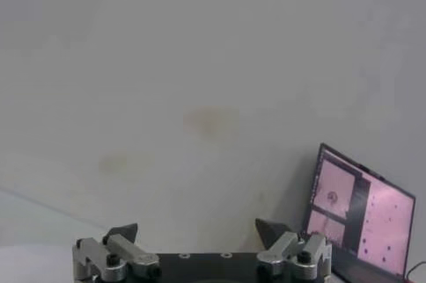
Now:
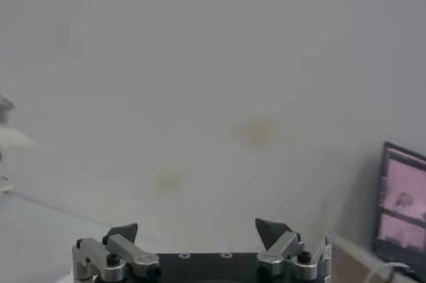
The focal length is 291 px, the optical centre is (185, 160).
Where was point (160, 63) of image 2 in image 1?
[113, 34]
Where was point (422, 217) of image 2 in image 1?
[343, 215]
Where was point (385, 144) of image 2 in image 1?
[322, 146]
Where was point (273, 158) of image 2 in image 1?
[219, 148]
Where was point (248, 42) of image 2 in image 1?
[207, 28]
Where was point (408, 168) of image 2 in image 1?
[338, 170]
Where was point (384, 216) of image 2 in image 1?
[312, 212]
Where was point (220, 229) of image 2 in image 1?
[159, 215]
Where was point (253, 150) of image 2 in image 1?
[200, 138]
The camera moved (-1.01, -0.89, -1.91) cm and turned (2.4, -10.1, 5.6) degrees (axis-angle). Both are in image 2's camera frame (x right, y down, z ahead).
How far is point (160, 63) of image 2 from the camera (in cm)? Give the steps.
Same point in image 1: (113, 34)
Lens distortion: small
With the camera's turn undone = (113, 34) rotated by (-2.4, 10.1, -5.6) degrees = (156, 57)
Disparity in y = 57 - 63 = -6 px, too small to triangulate
Depth ≈ 67.2 cm
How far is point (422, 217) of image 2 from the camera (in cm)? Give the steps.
Same point in image 1: (343, 215)
Lens distortion: small
With the camera's turn undone = (343, 215) rotated by (-2.4, 10.1, -5.6) degrees = (425, 215)
Disparity in x = 425 - 422 = 3 px, too small to triangulate
Depth ≈ 64.2 cm
